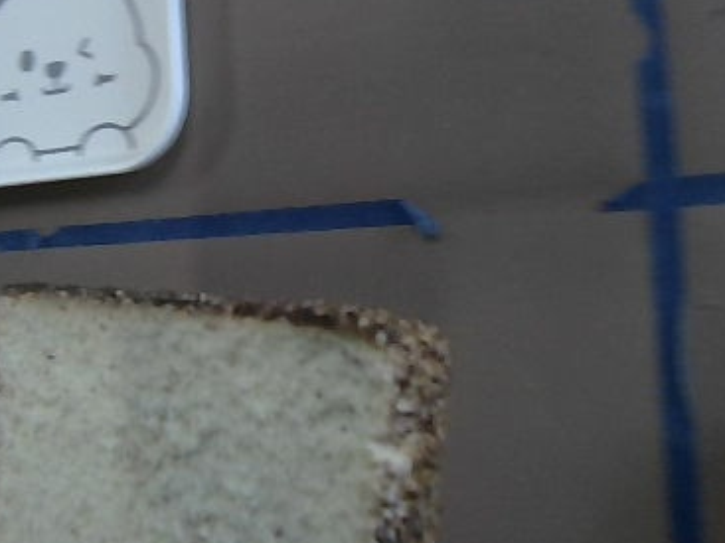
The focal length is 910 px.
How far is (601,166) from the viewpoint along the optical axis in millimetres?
323

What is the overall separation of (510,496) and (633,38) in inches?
6.45

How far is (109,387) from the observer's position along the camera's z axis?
156 mm

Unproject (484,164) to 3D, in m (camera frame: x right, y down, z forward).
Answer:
(0.044, -0.039, 0.337)

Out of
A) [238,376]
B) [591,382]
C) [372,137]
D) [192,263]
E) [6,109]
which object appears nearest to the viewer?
[238,376]

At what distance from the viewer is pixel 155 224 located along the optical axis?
38.9 cm

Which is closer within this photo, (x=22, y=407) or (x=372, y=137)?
(x=22, y=407)

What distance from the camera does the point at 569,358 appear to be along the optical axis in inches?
12.80

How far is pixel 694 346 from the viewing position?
0.311m

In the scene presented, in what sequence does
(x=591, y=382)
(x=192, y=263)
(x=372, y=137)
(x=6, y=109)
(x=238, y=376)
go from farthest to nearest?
(x=6, y=109) → (x=192, y=263) → (x=372, y=137) → (x=591, y=382) → (x=238, y=376)

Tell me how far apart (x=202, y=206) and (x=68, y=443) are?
0.752 ft

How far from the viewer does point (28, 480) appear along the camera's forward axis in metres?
0.163

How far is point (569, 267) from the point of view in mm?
326

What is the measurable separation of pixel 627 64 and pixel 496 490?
15.5 cm

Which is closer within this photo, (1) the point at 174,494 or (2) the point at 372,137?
(1) the point at 174,494

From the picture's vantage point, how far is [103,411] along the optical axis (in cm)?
15.6

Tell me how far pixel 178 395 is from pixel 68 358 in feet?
0.081

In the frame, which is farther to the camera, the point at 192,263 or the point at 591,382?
the point at 192,263

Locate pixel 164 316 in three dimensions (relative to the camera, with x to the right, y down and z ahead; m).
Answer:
(-0.033, 0.008, 0.152)

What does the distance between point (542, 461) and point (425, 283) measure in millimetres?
75

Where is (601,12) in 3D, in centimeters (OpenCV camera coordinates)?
(8.2, -8.9, 32.4)

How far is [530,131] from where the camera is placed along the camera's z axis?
332 mm

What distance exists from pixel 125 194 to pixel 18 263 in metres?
0.068
